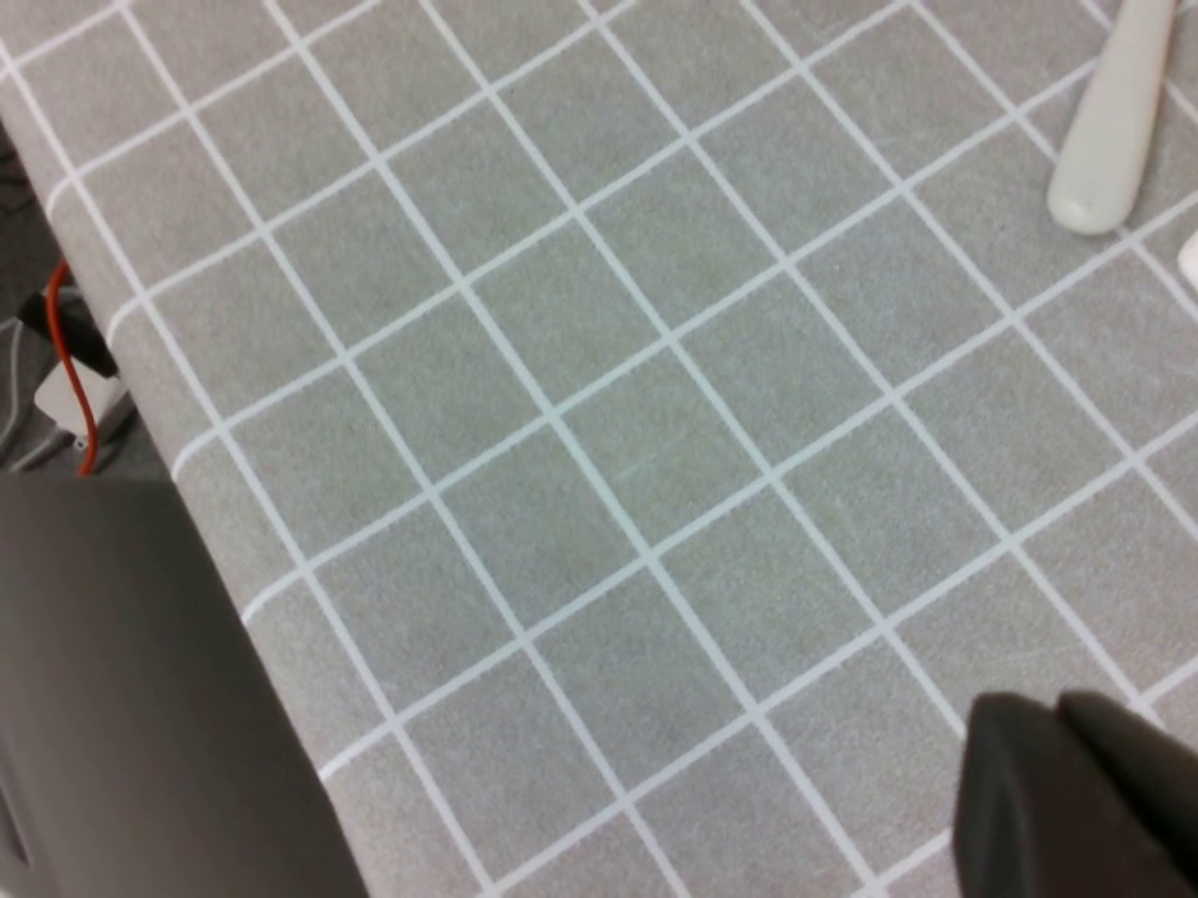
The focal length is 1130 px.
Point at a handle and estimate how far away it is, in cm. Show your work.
Pixel: (1105, 154)
Endpoints: (1080, 101), (1154, 125)
Size in the image = √((1154 - 1080)² + (125 - 101)²) = 78 px
Physical size ≈ 2.0 cm
Distance from the camera = focal length · physical size / size in the image = 1130 · 2.0 / 78 = 29.0 cm
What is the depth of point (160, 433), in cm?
32.2
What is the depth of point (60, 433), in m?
1.177
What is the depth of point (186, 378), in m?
0.322
